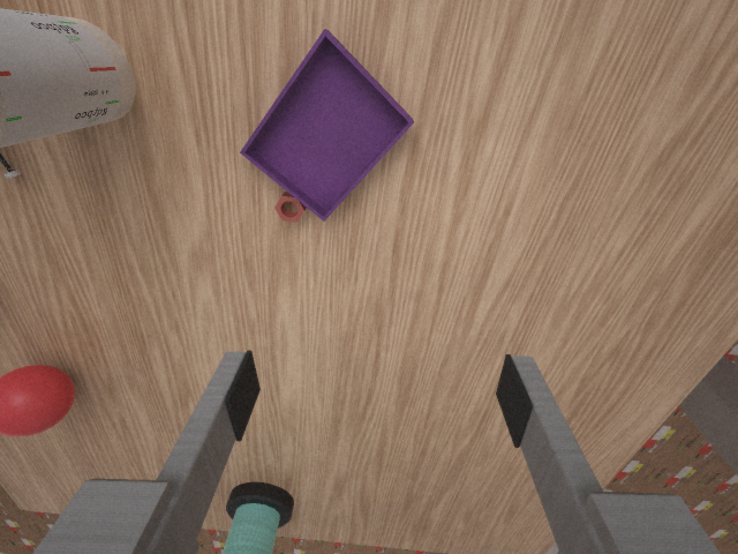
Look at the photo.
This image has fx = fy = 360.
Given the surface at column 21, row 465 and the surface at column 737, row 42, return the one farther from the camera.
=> the surface at column 21, row 465
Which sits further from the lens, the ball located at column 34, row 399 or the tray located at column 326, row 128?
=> the ball
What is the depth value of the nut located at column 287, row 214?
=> around 26.8 cm
